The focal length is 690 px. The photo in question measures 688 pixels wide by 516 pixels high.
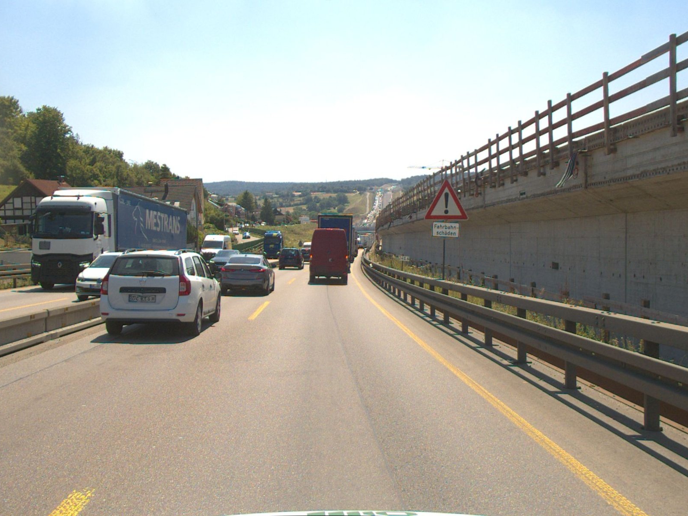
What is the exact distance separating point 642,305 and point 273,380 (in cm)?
1092

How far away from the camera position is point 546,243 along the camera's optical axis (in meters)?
22.9

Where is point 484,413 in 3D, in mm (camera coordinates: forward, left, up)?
(6946, -1398, -1466)

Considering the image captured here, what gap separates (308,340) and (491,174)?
1446cm

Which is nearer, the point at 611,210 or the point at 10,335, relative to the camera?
the point at 10,335

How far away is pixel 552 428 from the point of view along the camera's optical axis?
6.46m

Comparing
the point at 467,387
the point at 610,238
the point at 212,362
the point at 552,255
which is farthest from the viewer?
the point at 552,255

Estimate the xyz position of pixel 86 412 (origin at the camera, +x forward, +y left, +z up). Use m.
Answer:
(6.62, 2.48, -1.41)

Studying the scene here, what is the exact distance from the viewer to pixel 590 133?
16184 mm

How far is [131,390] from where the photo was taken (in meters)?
7.79

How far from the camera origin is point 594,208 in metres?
18.2

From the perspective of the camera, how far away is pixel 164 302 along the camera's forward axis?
1152cm

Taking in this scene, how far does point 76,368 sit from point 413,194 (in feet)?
129

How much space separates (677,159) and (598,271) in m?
6.51

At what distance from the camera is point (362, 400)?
7.34 meters

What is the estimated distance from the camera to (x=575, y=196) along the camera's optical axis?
17992 mm

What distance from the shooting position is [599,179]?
52.4 ft

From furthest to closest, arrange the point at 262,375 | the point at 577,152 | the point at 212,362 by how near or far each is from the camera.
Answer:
the point at 577,152, the point at 212,362, the point at 262,375

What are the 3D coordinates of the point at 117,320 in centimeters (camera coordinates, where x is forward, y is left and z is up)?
(1140, 374, -98)

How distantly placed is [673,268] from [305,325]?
312 inches

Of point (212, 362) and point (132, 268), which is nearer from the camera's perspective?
point (212, 362)

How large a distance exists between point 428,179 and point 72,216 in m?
20.0

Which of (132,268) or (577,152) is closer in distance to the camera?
(132,268)
